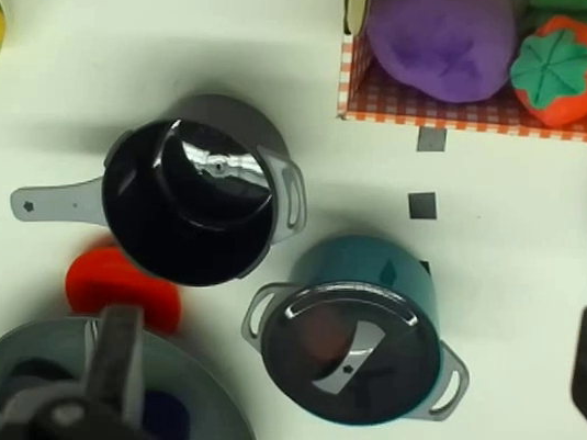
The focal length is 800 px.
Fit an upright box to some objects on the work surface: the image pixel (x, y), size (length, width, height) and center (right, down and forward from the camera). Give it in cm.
- teal pot with lid: [352, 338]; [17.6, 11.2, 9.4]; [6.0, 7.8, 56.0] cm

